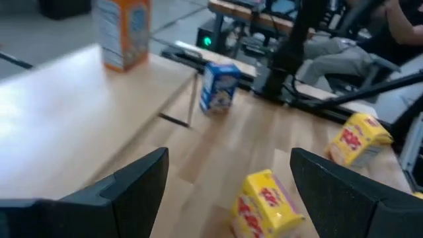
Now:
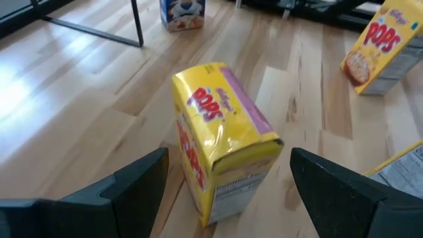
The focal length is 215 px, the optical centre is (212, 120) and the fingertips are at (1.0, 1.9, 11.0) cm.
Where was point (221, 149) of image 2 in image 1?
[280, 221]
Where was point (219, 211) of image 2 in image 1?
out of view
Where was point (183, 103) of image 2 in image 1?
[255, 193]
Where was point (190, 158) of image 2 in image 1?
[248, 221]
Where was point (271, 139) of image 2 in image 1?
[300, 217]
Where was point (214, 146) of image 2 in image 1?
[276, 219]
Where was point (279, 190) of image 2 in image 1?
out of view
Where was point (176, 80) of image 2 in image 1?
[250, 181]
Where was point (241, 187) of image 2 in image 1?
out of view
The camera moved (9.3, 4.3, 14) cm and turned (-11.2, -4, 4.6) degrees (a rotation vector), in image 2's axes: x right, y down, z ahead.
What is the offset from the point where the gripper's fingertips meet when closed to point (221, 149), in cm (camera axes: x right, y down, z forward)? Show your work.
In image 1: (280, 221)
Lens distortion: small
Without the rotation = (280, 221) rotated by (11.2, 4, -4.6) degrees = (298, 169)
Parallax in x = 298 - 221 = 77 px
Pixels from centre = 298 - 212 = 86 px
Depth = (focal length * move right - pixels from centre * move ahead) / parallax = (215 * 9.3 - 86 * 14) / 77 = (1999.5 - 1204) / 77 = 795.5 / 77 = 10.3 cm
Right of the camera = (x - centre x) * depth / focal length = (221 - 212) * 10.3 / 215 = 0.4 cm
Down from the camera = (y - centre y) * depth / focal length = (149 - 120) * 10.3 / 215 = 1.4 cm
From the fingertips = (right, down, depth) - fingertips = (0.4, 1.4, 10.3) - (1.0, 1.9, 11.0) = (-0.6, -0.5, -0.7) cm
Between the fingers? yes
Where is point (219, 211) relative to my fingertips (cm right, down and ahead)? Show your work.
In image 1: out of view, so can't triangulate
Estimated depth ≈ 16.6 cm
Right of the camera = (x - centre x) * depth / focal length = (219 - 212) * 16.6 / 215 = 0.5 cm
Down from the camera = (y - centre y) * depth / focal length = (211 - 120) * 16.6 / 215 = 7.0 cm
From the fingertips = (right, down, depth) - fingertips = (0.5, 7.0, 16.6) - (1.0, 1.9, 11.0) = (-0.5, 5.1, 5.6) cm
Between the fingers? no
